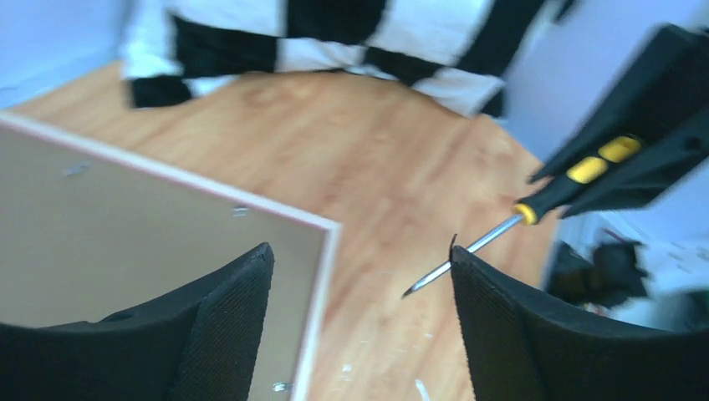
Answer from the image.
- viewer distance to the point at (532, 362) (meters): 0.073
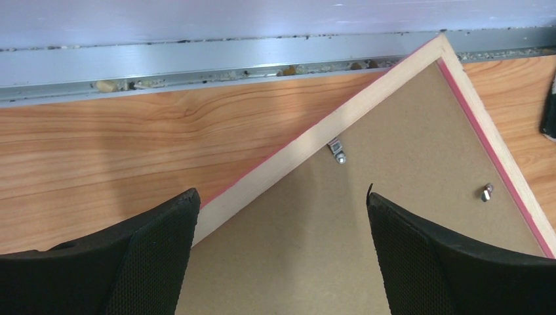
- viewer distance to the point at (304, 188) (meters): 0.187
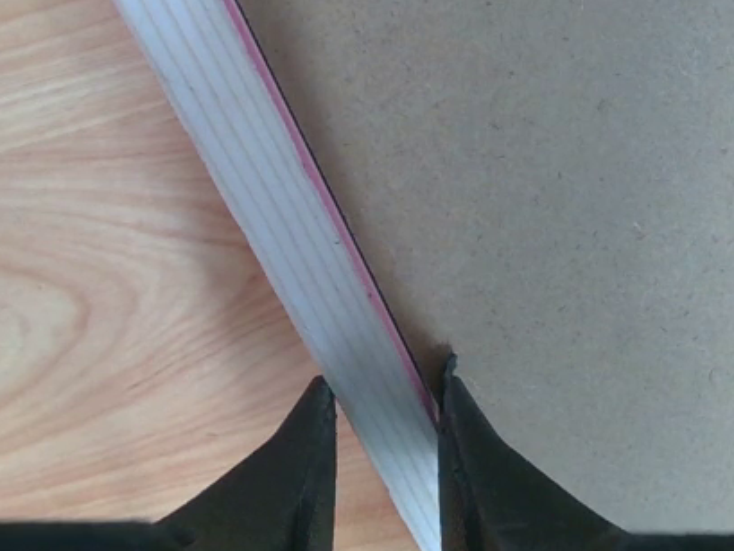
- viewer distance to the point at (541, 449) (meters): 0.164
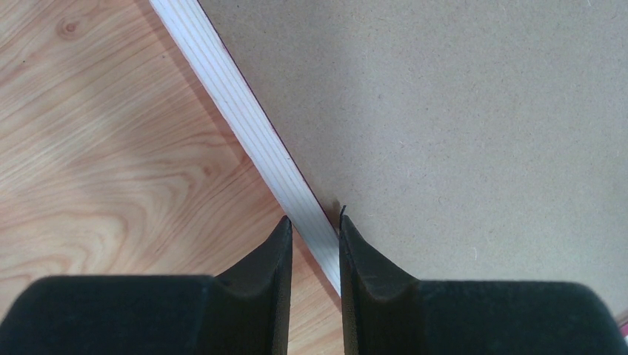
- viewer distance to the point at (409, 93) (meters): 0.145
